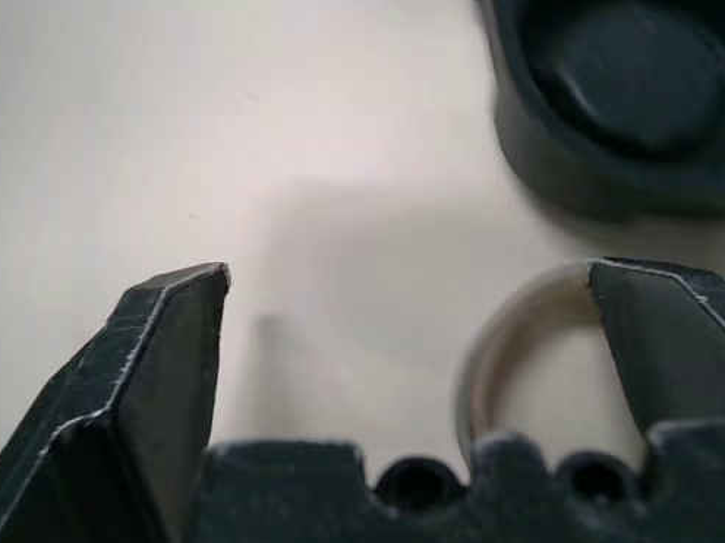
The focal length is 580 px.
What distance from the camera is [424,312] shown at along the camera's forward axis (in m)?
0.122

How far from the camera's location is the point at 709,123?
0.120 meters

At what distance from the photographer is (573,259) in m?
0.124

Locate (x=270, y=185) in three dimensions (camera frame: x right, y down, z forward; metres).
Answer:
(-0.021, -0.020, 0.134)

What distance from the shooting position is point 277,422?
0.116m

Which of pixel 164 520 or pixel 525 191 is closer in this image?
pixel 164 520

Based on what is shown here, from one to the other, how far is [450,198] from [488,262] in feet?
0.058

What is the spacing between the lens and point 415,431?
11.4 centimetres

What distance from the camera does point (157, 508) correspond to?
0.214 ft

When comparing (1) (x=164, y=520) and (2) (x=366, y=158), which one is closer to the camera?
(1) (x=164, y=520)

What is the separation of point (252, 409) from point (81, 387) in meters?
0.059

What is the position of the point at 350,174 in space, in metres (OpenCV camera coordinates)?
(-0.002, -0.023, 0.134)

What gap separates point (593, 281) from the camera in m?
0.099

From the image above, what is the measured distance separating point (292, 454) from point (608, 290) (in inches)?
2.53

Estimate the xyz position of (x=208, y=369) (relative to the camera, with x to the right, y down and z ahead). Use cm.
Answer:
(-2.4, 1.5, 8.9)

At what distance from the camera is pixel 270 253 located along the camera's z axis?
0.128 m

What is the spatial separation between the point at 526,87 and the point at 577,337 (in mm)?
51

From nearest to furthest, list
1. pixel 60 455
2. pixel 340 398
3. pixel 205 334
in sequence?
pixel 60 455
pixel 205 334
pixel 340 398

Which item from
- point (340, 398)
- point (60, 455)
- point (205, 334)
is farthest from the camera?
point (340, 398)

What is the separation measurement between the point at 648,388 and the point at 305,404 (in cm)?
6.5

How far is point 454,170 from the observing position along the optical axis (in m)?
0.133

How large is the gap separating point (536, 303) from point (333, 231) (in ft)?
0.154
